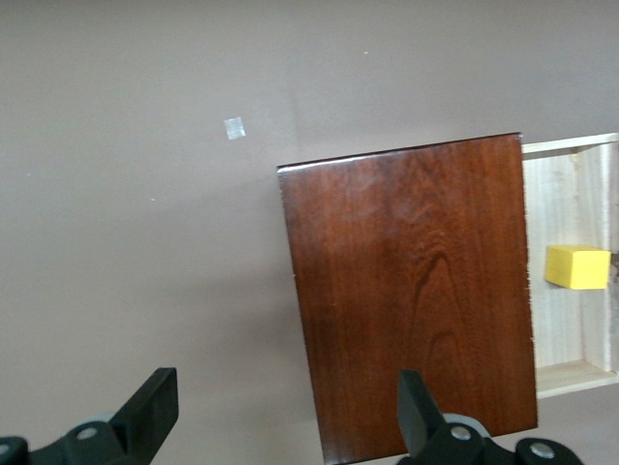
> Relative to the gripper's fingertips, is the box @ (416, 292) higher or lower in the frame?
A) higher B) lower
A) higher
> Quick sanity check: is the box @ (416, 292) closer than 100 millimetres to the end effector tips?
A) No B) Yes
A) No
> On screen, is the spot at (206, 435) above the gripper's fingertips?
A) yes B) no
B) no
